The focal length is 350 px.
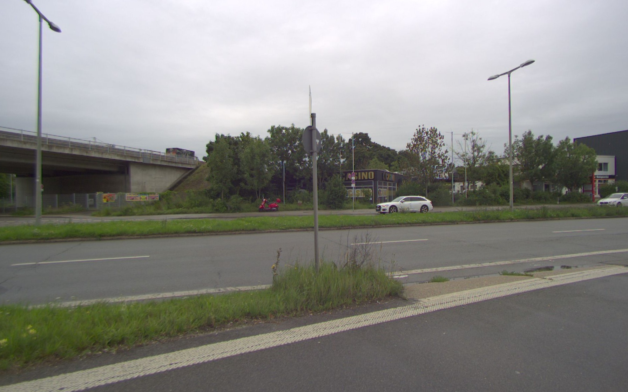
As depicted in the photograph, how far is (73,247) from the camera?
9880 mm

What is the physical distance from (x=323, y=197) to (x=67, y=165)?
39629 millimetres

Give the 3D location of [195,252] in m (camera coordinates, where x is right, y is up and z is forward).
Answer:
(-3.15, -1.45, 9.18)

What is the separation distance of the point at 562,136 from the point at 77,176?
226 ft

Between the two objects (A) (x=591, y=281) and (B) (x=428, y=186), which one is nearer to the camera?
(A) (x=591, y=281)

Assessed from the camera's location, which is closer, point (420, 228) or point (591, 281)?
point (591, 281)

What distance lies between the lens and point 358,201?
119 ft

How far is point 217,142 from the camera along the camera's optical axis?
36964 millimetres

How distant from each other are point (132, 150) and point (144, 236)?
4089cm

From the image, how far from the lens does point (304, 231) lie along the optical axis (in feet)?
43.9

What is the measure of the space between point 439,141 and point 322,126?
43.0 ft

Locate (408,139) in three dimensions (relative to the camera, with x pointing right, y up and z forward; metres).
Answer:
(11.22, 6.42, 41.07)

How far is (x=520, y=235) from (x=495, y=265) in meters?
5.01

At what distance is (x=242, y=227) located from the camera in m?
13.7

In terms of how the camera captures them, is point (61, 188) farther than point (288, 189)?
Yes

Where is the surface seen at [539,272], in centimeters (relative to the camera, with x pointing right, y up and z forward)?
(424, -138, 654)

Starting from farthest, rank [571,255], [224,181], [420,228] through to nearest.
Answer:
[224,181], [420,228], [571,255]

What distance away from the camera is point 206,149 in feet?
120

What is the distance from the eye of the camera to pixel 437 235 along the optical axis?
39.7ft

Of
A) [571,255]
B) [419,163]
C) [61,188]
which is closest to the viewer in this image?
[571,255]

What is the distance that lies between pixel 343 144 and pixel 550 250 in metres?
31.7

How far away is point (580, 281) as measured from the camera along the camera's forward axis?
5919 mm

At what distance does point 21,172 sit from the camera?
6003 centimetres
